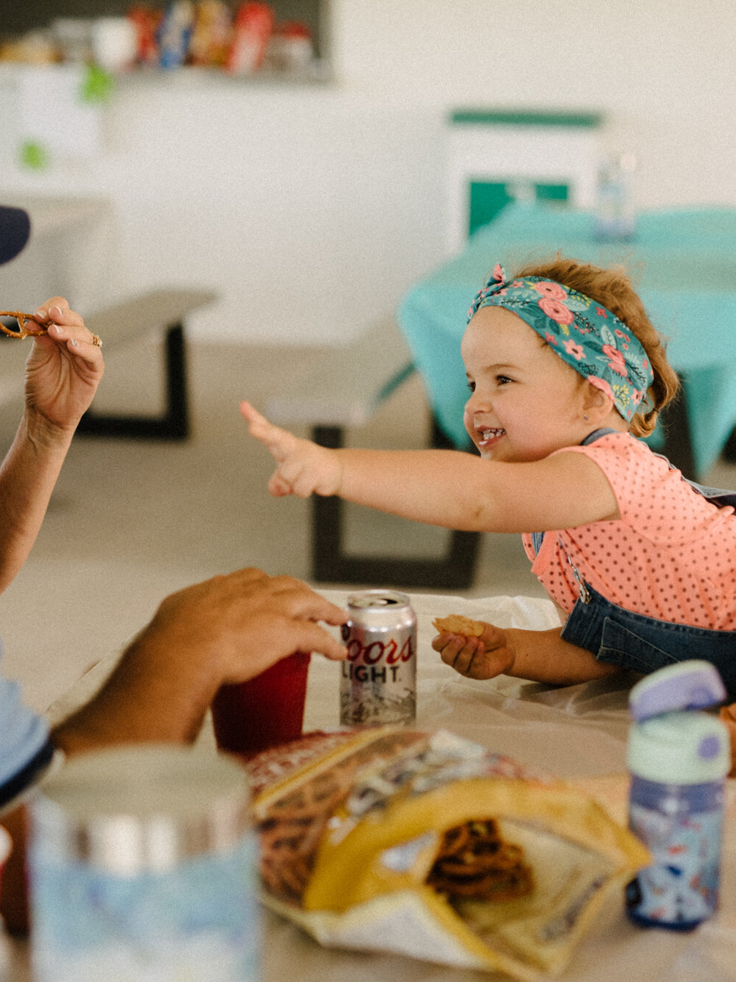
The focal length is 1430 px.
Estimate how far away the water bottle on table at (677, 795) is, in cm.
101.0
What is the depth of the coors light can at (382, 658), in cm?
136.0
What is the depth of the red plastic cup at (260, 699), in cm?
127.8
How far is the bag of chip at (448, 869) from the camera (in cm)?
103.0
